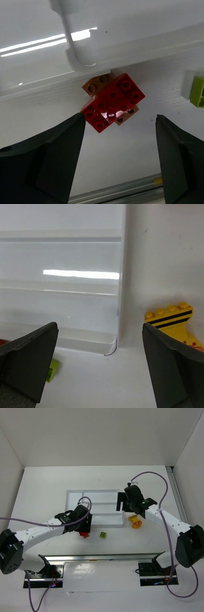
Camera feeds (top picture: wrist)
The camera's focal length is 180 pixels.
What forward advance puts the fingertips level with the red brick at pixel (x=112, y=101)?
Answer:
2.9 centimetres.
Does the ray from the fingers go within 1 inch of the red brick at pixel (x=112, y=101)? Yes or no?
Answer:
Yes.
